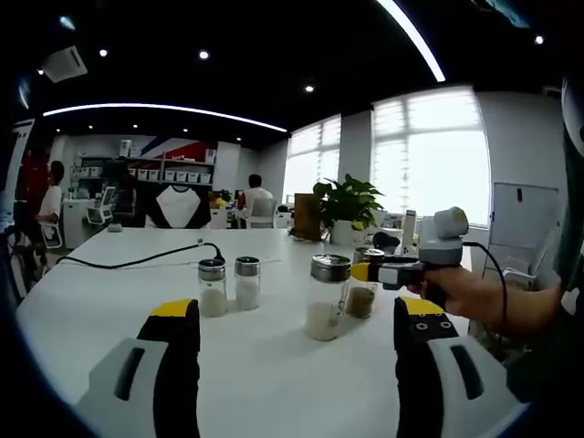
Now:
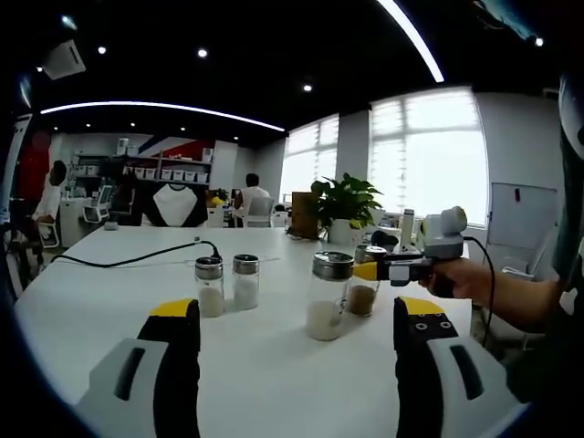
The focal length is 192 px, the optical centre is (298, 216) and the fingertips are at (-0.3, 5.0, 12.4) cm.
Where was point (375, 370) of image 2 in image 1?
[374, 370]
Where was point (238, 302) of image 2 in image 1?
[240, 303]
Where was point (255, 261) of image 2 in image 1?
[256, 263]
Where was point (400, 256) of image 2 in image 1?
[397, 259]
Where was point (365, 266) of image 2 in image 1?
[358, 269]
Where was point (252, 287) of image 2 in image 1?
[253, 289]
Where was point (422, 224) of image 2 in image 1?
[421, 226]
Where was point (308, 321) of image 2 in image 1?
[307, 322]
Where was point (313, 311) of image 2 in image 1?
[312, 312]
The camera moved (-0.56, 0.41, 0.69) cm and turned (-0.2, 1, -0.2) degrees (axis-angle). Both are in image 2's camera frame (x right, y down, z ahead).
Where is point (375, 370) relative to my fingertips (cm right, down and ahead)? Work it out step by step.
In image 1: (374, 370)
Lens distortion: too large to triangulate
Depth by eye: about 16.1 cm
Right of the camera: about 9.2 cm
Down from the camera: about 18.3 cm
Offset = (right, down, depth) - fingertips = (9.2, 18.3, 16.1) - (-0.3, 5.0, 12.4) = (9.5, 13.3, 3.7) cm
Between the fingers? no
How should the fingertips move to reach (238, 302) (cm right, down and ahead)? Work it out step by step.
In image 1: (240, 303)
Lens distortion: too large to triangulate
Depth by eye: about 29.2 cm
Right of the camera: about -10.2 cm
Down from the camera: about 14.5 cm
Offset = (right, down, depth) - fingertips = (-10.2, 14.5, 29.2) - (-0.3, 5.0, 12.4) = (-9.9, 9.5, 16.8) cm
Between the fingers? no
